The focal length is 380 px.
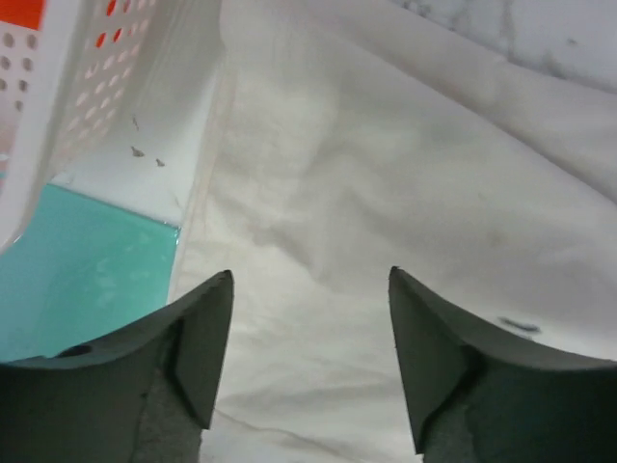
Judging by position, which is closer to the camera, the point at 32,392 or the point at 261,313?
the point at 32,392

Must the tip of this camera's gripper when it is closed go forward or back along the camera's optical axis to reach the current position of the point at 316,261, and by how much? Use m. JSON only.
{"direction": "forward", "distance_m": 0.058}

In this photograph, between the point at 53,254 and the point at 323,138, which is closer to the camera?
the point at 323,138

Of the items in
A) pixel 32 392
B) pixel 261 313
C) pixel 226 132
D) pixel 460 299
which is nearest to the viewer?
pixel 32 392

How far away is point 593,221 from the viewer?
17.3 centimetres

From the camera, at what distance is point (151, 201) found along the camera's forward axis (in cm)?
20.6

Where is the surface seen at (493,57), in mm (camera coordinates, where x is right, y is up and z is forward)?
(72, 70, 149)

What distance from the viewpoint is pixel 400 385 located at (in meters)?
0.240

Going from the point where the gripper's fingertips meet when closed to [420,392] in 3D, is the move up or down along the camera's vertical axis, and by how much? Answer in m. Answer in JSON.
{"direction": "down", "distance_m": 0.026}

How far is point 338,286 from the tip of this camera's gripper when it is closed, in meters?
0.066

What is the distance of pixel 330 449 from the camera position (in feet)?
0.928

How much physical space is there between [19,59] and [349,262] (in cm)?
18.8

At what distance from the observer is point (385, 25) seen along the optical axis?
0.150 m

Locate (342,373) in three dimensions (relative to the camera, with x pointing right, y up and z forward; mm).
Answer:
(19, -91, 244)

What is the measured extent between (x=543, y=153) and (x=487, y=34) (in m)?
0.056

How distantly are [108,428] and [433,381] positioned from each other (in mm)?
72

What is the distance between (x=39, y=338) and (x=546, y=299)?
33.9 centimetres

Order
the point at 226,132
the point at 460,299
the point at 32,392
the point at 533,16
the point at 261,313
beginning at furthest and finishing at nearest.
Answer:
1. the point at 261,313
2. the point at 460,299
3. the point at 226,132
4. the point at 533,16
5. the point at 32,392

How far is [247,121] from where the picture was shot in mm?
178

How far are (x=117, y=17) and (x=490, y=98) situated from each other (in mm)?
142

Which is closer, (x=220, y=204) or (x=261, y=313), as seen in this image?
(x=220, y=204)

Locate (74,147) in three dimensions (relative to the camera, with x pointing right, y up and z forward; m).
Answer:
(-0.094, 0.034, 0.147)

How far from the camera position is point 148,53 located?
17.0cm

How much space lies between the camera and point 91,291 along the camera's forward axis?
0.808ft

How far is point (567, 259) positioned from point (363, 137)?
0.117 metres

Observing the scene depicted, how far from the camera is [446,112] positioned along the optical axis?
16.2cm

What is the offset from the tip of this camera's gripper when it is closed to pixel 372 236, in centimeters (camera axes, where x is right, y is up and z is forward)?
(3.2, 1.7, 4.6)
